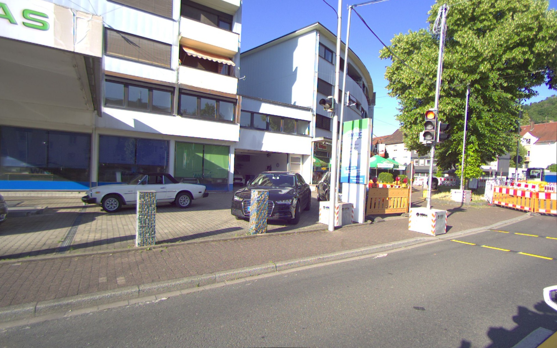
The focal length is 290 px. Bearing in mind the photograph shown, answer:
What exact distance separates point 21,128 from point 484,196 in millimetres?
24012

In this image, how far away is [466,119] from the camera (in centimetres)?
1676

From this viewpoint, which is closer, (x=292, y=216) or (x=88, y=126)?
(x=292, y=216)

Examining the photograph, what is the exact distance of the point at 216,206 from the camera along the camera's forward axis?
1078 cm

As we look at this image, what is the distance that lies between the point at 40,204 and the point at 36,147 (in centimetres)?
463

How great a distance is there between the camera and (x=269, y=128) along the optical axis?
65.1 ft

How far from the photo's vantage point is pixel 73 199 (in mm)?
11959

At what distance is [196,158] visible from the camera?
56.3 feet

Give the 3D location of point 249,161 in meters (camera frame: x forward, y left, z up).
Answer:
(26.27, 2.87, 1.29)

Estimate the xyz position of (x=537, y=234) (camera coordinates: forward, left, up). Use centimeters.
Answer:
(785, -706, -154)

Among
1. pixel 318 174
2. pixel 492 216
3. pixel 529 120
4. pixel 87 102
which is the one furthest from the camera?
pixel 529 120

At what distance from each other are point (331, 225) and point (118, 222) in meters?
5.51

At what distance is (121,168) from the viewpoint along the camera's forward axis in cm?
1518

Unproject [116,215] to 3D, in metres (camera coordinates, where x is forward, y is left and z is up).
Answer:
(8.32, 4.78, -1.11)

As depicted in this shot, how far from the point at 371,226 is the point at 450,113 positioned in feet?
38.1

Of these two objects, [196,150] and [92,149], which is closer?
[92,149]

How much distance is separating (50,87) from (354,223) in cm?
1123

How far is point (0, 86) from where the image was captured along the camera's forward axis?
10.1 meters

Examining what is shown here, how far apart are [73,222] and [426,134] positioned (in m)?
9.53

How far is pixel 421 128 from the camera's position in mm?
8030

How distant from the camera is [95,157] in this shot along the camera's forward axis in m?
14.3

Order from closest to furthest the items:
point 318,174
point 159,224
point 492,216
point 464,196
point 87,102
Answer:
point 159,224 → point 492,216 → point 87,102 → point 464,196 → point 318,174

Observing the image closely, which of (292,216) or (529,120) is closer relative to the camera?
(292,216)
